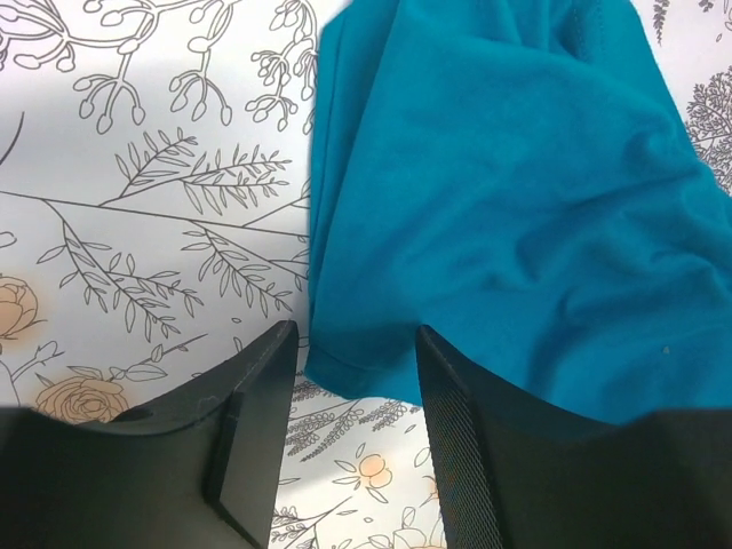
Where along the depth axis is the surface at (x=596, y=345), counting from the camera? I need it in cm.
In camera coordinates, the surface at (x=596, y=345) has a depth of 17.3cm.
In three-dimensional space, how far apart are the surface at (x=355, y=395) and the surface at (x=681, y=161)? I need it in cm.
A string stretched from the surface at (x=355, y=395) to the surface at (x=681, y=161) would measure 13.9cm.
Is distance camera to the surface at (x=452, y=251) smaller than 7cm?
no
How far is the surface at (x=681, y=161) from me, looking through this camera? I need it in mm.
Seen from the camera, the surface at (x=681, y=161) lies at a depth of 152mm.
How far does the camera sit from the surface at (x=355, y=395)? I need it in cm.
The distance between the lens and the surface at (x=355, y=395) is 16.3cm.
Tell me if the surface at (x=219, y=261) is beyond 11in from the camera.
no
